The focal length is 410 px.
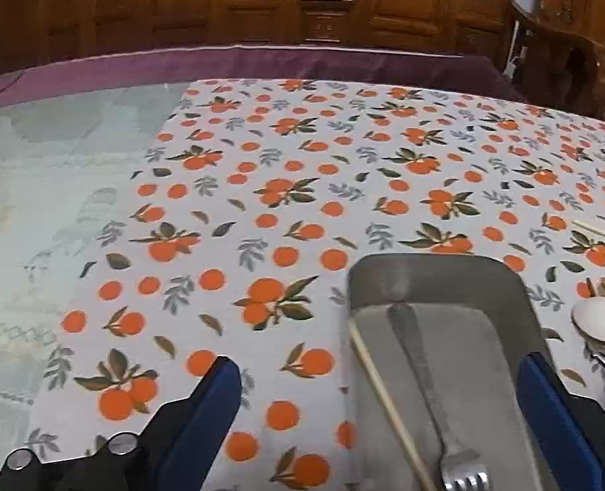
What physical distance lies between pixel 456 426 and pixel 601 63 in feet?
2.629

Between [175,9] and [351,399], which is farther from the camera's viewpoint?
[175,9]

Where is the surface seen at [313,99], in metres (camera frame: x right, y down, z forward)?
(0.011, -0.210, 0.562)

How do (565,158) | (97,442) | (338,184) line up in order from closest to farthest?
(97,442), (338,184), (565,158)

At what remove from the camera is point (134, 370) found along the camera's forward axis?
0.844 feet

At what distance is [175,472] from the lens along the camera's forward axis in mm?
76

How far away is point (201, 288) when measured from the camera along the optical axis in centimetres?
31.0

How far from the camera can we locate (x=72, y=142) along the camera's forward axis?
0.493 meters

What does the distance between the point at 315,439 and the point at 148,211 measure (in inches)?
10.47

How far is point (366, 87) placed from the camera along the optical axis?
0.602 meters

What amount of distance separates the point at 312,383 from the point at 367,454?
2.32 inches

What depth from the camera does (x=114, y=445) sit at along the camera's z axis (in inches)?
2.99

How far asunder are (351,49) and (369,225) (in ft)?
2.975

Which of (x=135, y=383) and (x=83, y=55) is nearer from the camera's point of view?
(x=135, y=383)

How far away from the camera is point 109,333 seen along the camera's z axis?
0.278 meters

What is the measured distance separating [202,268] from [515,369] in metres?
0.251

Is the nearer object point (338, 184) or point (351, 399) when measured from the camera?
point (351, 399)

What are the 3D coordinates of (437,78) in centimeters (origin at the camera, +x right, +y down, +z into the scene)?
(33.8, -44.3, 96.0)

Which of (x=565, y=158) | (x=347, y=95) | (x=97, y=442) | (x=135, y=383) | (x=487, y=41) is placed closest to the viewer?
(x=97, y=442)

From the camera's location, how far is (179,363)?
0.264 metres

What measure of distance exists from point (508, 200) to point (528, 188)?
0.148 ft

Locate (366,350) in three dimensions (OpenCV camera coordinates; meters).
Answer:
(0.042, 0.071, 0.264)

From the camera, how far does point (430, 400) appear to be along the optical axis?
0.239 meters
